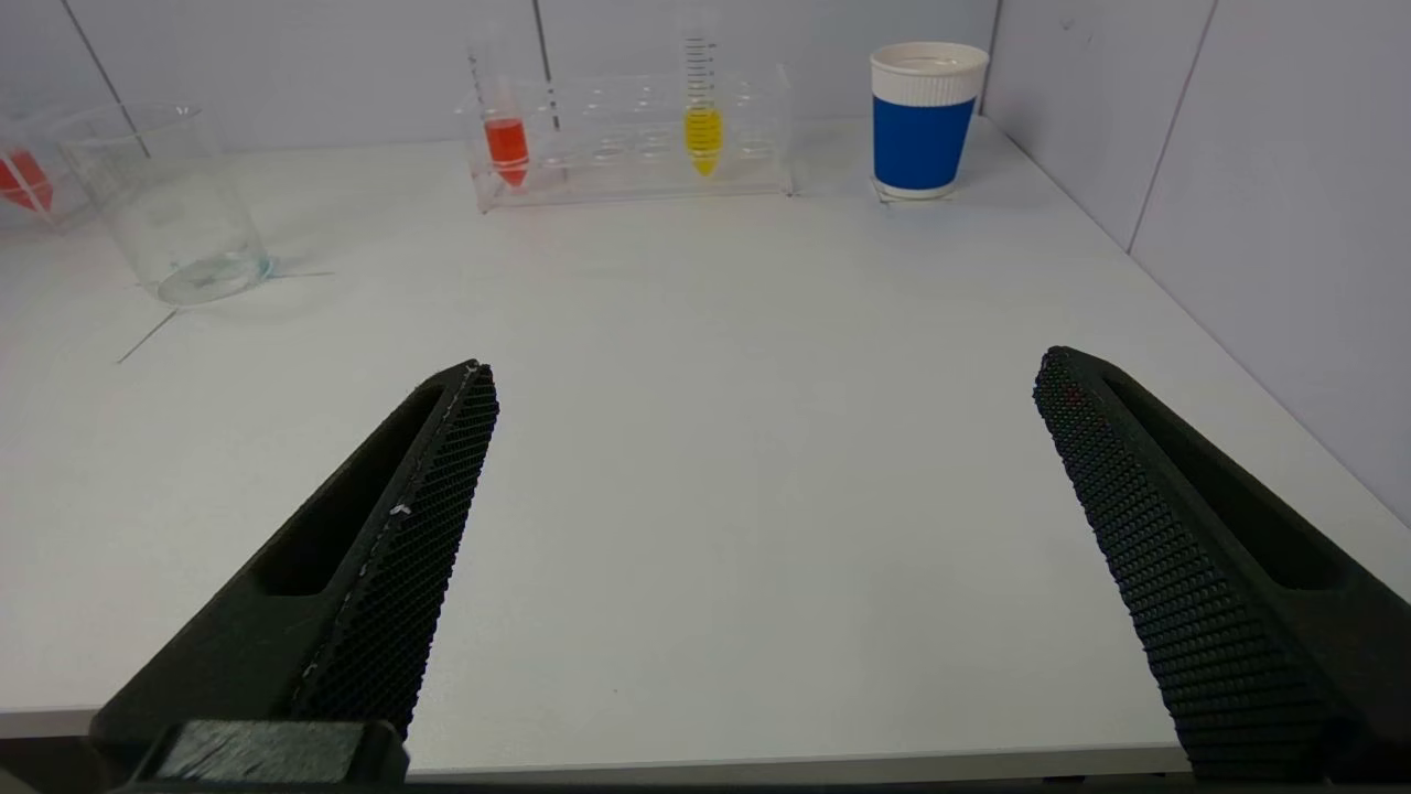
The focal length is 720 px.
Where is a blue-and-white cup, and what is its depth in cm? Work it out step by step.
Location: (928, 73)
Opposite edges: (873, 120), (969, 120)
Size in pixels = 969 − 873 = 96 px
True size ≈ 6.4 cm
Depth = focal length × true size / size in pixels = 720 × 6.4 / 96 = 48.0 cm
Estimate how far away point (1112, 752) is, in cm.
21.2
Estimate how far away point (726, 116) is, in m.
0.537
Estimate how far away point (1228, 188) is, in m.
0.359
